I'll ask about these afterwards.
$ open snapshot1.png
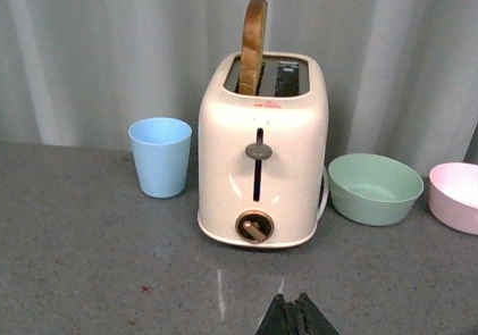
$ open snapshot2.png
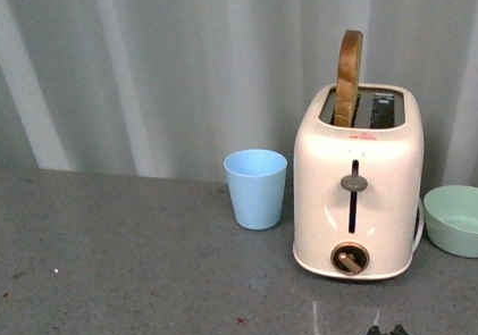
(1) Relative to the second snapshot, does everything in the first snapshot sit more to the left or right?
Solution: Left
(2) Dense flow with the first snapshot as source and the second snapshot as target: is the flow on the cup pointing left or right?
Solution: Right
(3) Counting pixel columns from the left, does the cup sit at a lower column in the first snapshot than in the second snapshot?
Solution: Yes
